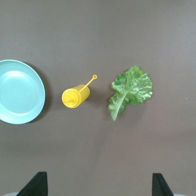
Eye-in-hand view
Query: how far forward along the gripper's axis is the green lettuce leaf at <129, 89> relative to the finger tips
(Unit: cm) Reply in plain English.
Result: Only counting the approach direction, the green lettuce leaf at <129, 89> is forward of the fingertip plane by 39.2 centimeters.
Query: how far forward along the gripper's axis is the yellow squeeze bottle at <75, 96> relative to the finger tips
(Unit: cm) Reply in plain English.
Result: Only counting the approach direction, the yellow squeeze bottle at <75, 96> is forward of the fingertip plane by 26.6 centimeters.
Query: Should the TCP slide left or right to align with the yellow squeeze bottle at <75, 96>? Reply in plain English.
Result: Horizontally, the yellow squeeze bottle at <75, 96> is offset from the gripper to the left.
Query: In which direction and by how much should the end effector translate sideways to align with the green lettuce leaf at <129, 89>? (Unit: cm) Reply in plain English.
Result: The lateral offset of the green lettuce leaf at <129, 89> from the gripper fingertips is 6.5 centimeters to the right.
